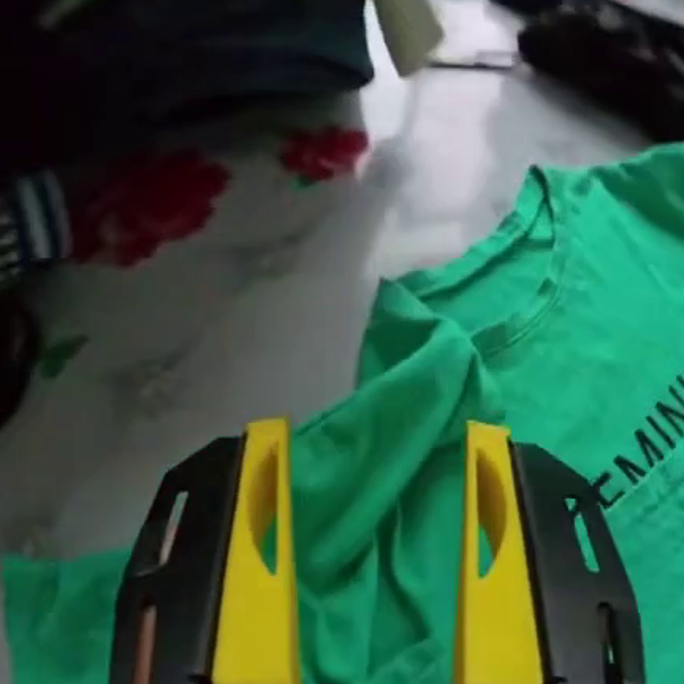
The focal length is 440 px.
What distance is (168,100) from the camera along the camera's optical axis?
335mm

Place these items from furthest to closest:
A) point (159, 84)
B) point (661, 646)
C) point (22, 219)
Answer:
point (159, 84) → point (22, 219) → point (661, 646)

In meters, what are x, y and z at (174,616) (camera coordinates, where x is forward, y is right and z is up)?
(0.065, -0.031, -0.046)

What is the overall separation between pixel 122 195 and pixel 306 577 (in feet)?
1.123

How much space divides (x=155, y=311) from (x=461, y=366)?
0.210 meters

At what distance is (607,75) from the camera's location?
43.0 centimetres

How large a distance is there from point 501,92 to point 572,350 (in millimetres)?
341

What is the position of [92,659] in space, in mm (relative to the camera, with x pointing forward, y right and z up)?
(190, -151, -172)

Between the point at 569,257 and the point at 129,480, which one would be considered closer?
the point at 129,480

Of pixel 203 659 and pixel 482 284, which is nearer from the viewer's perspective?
pixel 203 659

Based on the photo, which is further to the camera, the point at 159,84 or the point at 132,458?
the point at 159,84

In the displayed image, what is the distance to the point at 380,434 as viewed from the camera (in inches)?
9.27

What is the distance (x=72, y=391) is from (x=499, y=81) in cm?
53.3

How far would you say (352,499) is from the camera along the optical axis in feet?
0.737

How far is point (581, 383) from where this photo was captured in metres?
0.269

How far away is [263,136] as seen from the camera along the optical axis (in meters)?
0.396

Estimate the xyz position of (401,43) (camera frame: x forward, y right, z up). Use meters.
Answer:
(0.336, 0.043, 0.255)

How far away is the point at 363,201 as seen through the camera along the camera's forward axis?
353 millimetres

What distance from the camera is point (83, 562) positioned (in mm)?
215

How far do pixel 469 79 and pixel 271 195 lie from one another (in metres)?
0.292

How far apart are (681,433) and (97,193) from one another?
51.0 cm

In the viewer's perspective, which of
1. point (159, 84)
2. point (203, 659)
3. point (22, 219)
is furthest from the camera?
point (159, 84)

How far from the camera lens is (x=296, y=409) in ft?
0.868
